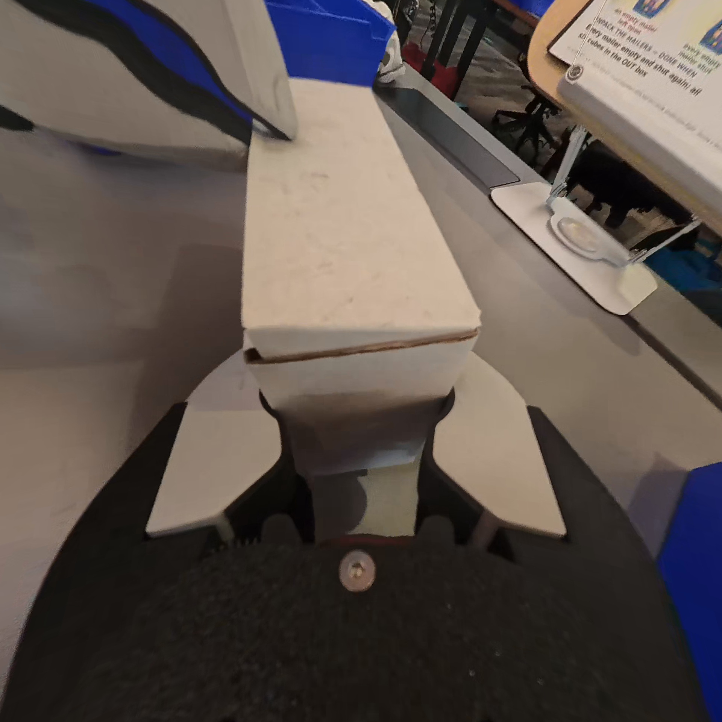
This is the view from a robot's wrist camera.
- How much distance separates the camera from the surface at (486, 333)? Round it. Spell it out.
- eleven inches
- the surface at (249, 82) vs the surface at (175, 322), which is further away
- the surface at (175, 322)
- How far into the scene is the surface at (425, 174), counting from the camera? Round it. Spell it out.
- fifteen inches
- At what distance from the camera does the surface at (666, 299) appear? Round it. Spell it out.
- sixteen inches
- In three-dimensional space, how far apart are the surface at (483, 527) and the surface at (486, 333)? Round it. Spell it out.
- nine inches
